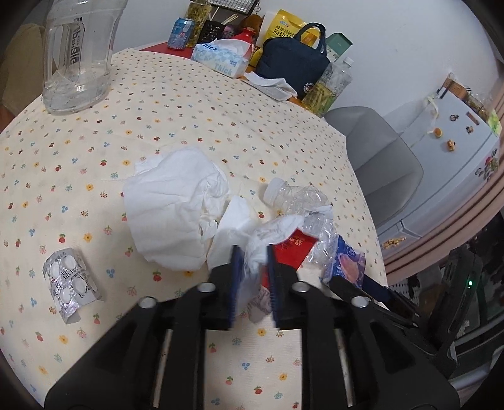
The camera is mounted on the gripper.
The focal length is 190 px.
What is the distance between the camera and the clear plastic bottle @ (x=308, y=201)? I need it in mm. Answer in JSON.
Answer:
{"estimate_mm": 199}
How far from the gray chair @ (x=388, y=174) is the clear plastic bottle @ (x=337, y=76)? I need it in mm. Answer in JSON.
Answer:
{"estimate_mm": 384}
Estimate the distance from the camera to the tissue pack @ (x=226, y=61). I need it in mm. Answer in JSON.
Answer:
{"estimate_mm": 384}
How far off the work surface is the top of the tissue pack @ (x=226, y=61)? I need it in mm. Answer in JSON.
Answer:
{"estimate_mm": 57}
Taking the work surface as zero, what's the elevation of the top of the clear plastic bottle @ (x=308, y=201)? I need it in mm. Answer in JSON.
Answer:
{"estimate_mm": 43}
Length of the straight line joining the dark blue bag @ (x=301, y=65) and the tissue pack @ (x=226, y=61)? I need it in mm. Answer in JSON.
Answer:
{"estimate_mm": 263}
